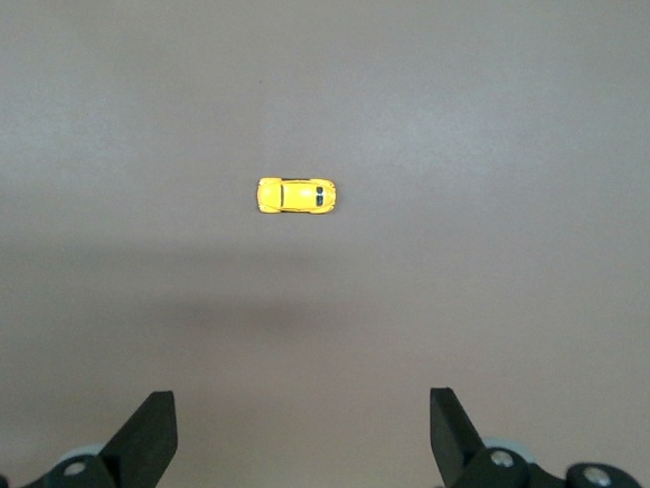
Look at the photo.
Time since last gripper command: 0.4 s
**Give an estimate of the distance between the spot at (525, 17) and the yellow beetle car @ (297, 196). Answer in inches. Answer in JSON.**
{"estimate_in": 14.9}

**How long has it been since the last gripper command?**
0.4 s

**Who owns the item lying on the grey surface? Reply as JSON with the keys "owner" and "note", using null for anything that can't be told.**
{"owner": null, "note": "The photo doesn't show who owns it."}

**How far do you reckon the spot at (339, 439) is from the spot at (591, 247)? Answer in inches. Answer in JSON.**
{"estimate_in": 17.6}

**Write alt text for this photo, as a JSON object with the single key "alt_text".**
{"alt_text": "Top-down view of a small yellow toy car on a plain grey surface, with two dark gripper fingers at the bottom edge."}

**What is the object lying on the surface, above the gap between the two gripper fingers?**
A yellow toy car

